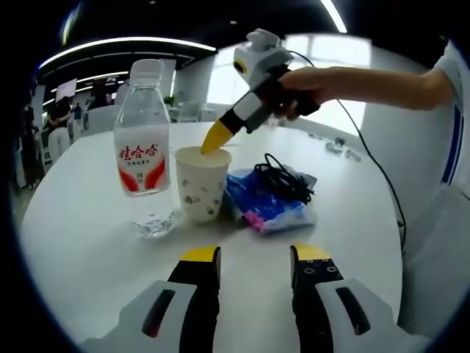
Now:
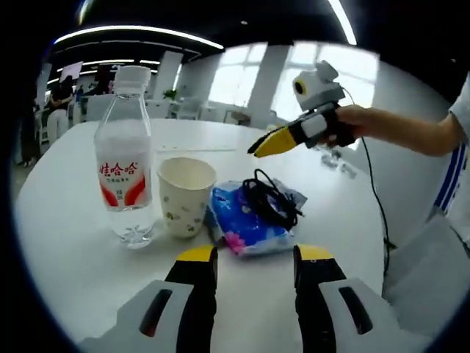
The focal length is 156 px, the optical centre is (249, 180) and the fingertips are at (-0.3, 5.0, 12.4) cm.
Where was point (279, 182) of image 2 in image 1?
[289, 167]
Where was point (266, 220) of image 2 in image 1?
[282, 197]
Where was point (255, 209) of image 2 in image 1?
[269, 190]
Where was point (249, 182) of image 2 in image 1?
[260, 166]
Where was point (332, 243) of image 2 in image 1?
[345, 223]
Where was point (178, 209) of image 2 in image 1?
[198, 191]
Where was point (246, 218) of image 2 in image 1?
[262, 199]
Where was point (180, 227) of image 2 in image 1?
[200, 210]
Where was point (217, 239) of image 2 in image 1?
[236, 219]
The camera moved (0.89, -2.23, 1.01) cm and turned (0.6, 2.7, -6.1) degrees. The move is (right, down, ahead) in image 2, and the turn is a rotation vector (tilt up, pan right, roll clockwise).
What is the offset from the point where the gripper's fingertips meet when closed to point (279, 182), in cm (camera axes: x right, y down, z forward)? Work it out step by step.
Match in image 1: (289, 167)
Lens distortion: small
Without the rotation = (289, 167) rotated by (-0.6, -2.7, 6.1) degrees = (282, 173)
Parallax in y = 173 − 182 = -9 px, too small to triangulate
Depth by eye ≈ 35.9 cm
Right of the camera ≈ 6.9 cm
Down from the camera ≈ 0.2 cm
From the fingertips = (right, down, depth) − fingertips = (6.9, 0.2, 35.9) − (-0.3, 5.0, 12.4) = (7.2, -4.8, 23.5) cm
Between the fingers? no
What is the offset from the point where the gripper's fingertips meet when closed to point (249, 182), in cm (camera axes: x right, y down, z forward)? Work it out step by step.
Match in image 1: (260, 166)
Lens distortion: small
Without the rotation = (260, 166) rotated by (-0.6, -2.7, 6.1) degrees = (254, 169)
Parallax in y = 169 − 182 = -13 px
Pixels from centre = 169 − 180 = -11 px
Depth = (focal length × move down − pixels from centre × move ahead) ÷ parallax = (156 × (-2.23) − (-11) × 1.01) ÷ (-13) = (-347.88 − (-11.11)) ÷ (-13) = -336.77 ÷ (-13) = 25.9 cm
Right of the camera = (x − centre x) × depth ÷ focal length = (249 − 249) × 25.9 ÷ 156 = 0.0 cm
Down from the camera = (y − centre y) × depth ÷ focal length = (182 − 180) × 25.9 ÷ 156 = 0.3 cm
From the fingertips = (right, down, depth) − fingertips = (0.0, 0.3, 25.9) − (-0.3, 5.0, 12.4) = (0.3, -4.7, 13.5) cm
Between the fingers? no
